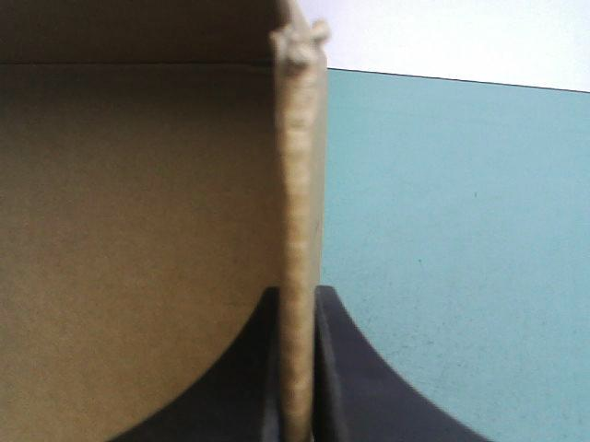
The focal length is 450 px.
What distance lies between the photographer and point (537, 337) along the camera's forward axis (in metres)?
0.370

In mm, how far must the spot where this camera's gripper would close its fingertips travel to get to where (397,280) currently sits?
295

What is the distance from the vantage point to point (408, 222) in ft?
1.396

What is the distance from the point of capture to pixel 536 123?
0.466 m

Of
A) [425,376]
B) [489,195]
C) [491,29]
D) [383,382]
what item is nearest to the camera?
[383,382]

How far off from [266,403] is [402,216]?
1.230 feet

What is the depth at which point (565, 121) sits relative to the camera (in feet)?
1.523

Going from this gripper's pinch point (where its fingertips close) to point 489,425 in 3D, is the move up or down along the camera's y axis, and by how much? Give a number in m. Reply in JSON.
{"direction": "down", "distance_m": 0.137}

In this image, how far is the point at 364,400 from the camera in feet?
0.232

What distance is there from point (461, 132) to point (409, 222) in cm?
11.8

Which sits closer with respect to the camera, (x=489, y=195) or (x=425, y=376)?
(x=425, y=376)

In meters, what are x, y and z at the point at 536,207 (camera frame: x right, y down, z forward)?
(0.223, 0.007, 0.423)

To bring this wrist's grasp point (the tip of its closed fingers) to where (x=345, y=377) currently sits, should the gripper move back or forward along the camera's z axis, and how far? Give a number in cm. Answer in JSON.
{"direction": "back", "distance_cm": 4.4}

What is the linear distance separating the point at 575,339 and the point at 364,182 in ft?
0.714

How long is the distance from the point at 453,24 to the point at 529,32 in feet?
0.280

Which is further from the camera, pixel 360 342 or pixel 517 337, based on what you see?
pixel 517 337

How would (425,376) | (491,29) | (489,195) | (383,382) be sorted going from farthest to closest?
(491,29), (489,195), (425,376), (383,382)

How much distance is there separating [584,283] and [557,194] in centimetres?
8.5

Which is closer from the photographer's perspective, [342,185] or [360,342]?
[360,342]

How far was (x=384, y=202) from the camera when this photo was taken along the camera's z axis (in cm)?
43.7

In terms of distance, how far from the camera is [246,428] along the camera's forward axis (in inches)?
2.42

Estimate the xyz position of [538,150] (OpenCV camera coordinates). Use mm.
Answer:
(240, -48, 451)

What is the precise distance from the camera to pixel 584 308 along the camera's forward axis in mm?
378

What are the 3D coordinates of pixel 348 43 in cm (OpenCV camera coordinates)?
(6.5, -18.6, 54.3)

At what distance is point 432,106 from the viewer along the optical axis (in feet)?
1.594

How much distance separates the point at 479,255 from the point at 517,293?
0.138ft

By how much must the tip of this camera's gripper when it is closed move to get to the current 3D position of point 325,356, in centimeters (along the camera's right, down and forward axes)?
(0.5, -0.3, -3.6)
